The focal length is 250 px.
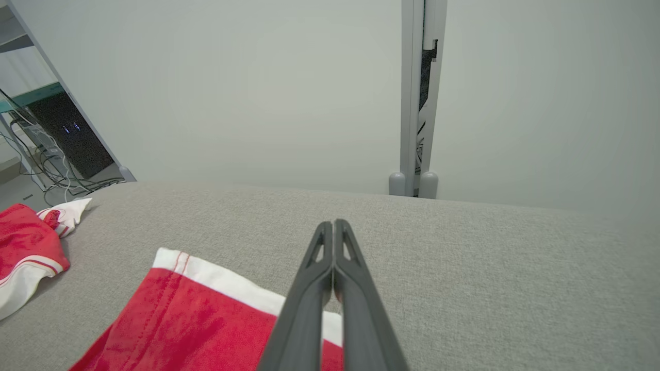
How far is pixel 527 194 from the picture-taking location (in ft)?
1.75

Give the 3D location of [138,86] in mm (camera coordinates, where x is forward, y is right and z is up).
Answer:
(651, -504, 315)

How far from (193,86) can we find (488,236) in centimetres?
68.2

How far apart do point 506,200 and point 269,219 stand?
52.6cm

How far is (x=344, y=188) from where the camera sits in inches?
25.98

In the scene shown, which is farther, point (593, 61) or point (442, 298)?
point (593, 61)

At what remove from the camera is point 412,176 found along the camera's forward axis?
594 mm

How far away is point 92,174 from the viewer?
52.29 inches

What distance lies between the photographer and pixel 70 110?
123.9 cm

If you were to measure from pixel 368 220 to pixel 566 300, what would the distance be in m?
0.18

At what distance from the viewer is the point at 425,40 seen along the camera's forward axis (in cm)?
43.0

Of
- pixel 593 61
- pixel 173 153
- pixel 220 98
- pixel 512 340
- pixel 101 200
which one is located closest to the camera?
pixel 512 340

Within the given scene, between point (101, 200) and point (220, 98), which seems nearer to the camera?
point (101, 200)

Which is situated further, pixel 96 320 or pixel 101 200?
pixel 101 200

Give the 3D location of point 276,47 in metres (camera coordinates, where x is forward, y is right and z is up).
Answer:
(0.495, -0.105, 0.312)

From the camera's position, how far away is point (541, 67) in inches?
15.60

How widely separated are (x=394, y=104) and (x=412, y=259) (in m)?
0.37

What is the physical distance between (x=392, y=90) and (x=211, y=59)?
0.40 meters

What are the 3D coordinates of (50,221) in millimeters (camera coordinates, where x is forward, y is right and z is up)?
(337, -390, -22)

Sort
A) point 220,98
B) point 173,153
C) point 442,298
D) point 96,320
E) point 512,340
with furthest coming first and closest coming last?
1. point 173,153
2. point 220,98
3. point 96,320
4. point 442,298
5. point 512,340

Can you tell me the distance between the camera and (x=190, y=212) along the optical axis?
35.9 cm

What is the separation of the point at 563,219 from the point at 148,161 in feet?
3.41

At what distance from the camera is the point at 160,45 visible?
561 mm
